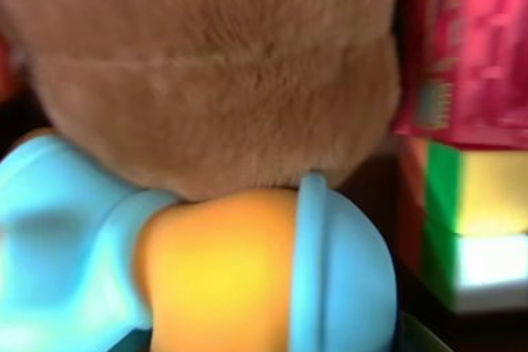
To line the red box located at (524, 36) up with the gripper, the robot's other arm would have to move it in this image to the left.
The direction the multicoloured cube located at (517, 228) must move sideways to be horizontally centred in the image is left.
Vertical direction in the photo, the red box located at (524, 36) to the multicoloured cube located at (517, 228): down.
